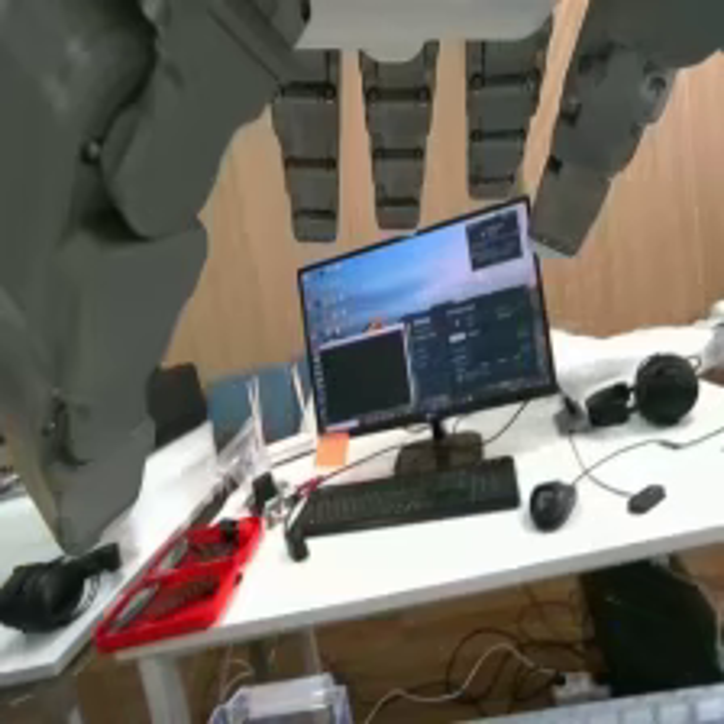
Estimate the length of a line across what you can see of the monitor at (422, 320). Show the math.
Physical size ≈ 53.4 cm
Opposite edges: (309, 342), (540, 298)
Size in pixels = √((540 - 309)² + (342 - 298)²) = 235 px
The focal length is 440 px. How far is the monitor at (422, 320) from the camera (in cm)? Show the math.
Depth = focal length · physical size / size in pixels = 440 · 53.4 / 235 = 100.0 cm
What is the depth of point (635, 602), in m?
0.92
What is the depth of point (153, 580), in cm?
81.6
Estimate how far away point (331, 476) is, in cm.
111.1
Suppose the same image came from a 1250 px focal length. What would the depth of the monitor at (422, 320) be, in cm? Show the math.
Depth = focal length · physical size / size in pixels = 1250 · 53.4 / 235 = 284.0 cm
